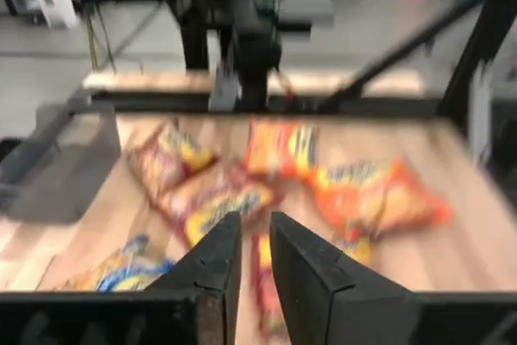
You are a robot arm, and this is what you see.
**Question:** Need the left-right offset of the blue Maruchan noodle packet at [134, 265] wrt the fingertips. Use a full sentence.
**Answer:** The left/right displacement of the blue Maruchan noodle packet at [134, 265] relative to the tool tip is 111 mm left.

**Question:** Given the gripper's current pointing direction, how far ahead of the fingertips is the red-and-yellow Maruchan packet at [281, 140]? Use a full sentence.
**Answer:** The axial distance from the jaws to the red-and-yellow Maruchan packet at [281, 140] is 404 mm.

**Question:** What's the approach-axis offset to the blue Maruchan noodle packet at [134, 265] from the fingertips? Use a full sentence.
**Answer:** In the gripper's forward direction, the gap from the tips to the blue Maruchan noodle packet at [134, 265] measures 195 mm.

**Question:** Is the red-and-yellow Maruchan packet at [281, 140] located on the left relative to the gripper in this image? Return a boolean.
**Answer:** false

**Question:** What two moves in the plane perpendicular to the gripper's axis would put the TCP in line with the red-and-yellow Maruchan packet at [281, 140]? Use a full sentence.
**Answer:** The alignment correction needed for the red-and-yellow Maruchan packet at [281, 140] in gripper coordinates is 77 mm right and 78 mm down.

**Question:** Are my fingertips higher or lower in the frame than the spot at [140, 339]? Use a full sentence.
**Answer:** The fingertips are higher in the frame.

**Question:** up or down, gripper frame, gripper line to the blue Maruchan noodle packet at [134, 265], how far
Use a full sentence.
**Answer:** In end-effector coordinates, the vertical delta from the gripper's pointing axis to the blue Maruchan noodle packet at [134, 265] is 163 mm down.

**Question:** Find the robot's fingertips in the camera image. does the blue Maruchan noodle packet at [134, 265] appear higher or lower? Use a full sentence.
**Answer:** The blue Maruchan noodle packet at [134, 265] is lower in the camera image.

